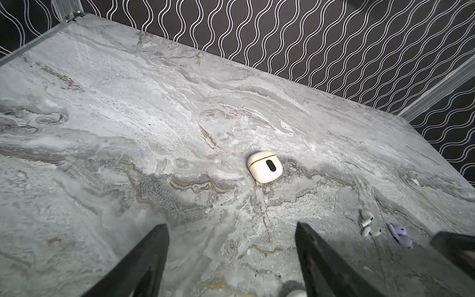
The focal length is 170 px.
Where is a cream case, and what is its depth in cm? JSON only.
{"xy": [265, 167], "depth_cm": 24.4}
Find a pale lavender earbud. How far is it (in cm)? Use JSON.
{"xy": [399, 233], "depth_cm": 27.5}
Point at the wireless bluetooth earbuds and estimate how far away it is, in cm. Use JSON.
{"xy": [367, 219], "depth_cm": 26.7}
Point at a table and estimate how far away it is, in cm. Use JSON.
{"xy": [129, 103], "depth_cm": 26.2}
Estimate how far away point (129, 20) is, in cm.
43.4
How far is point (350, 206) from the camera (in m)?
0.285
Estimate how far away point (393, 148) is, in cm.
48.4
